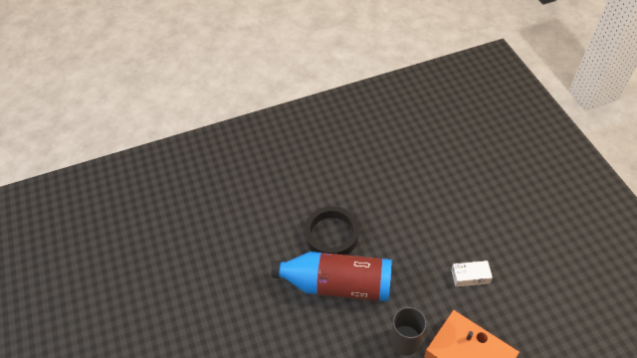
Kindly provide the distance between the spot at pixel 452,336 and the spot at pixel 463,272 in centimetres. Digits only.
12
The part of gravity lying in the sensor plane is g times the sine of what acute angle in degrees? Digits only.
36
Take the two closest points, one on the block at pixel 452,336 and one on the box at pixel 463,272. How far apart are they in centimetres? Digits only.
6
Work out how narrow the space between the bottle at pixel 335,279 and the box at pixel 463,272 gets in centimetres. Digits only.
11
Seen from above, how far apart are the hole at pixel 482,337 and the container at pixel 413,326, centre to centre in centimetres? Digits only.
12
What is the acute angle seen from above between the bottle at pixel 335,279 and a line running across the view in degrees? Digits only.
7
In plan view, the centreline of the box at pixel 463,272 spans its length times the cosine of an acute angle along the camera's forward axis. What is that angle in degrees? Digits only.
88
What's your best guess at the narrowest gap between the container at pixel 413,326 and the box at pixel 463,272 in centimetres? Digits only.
11
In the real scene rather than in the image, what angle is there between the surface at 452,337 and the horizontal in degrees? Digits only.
0
